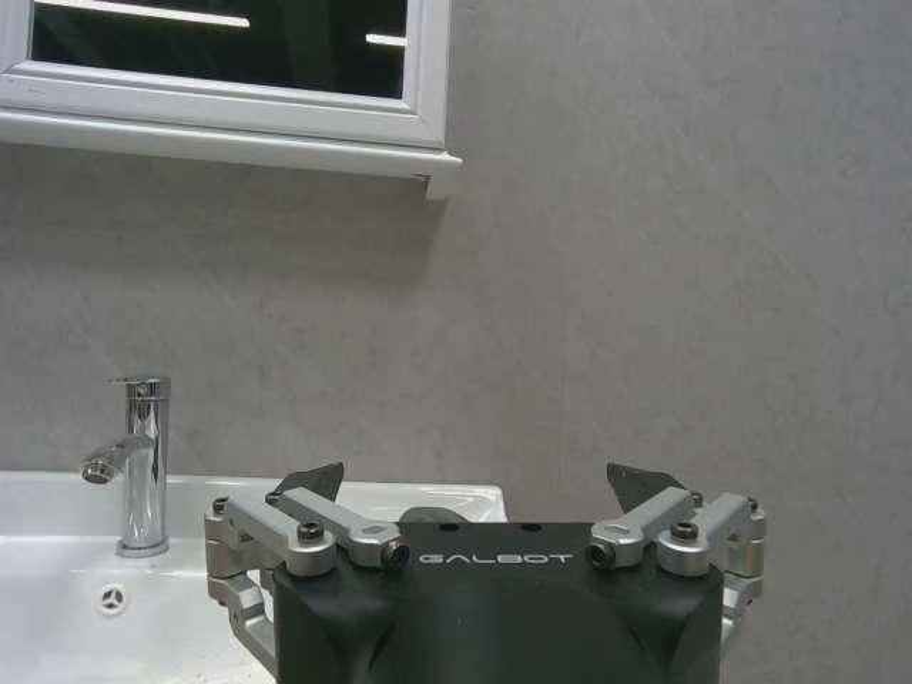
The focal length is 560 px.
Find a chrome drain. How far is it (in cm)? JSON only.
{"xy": [111, 602], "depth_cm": 53.4}
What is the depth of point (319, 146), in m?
0.585
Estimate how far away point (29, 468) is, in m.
0.645
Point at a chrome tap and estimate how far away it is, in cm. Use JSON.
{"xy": [137, 455], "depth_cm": 57.4}
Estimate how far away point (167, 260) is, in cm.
67.1
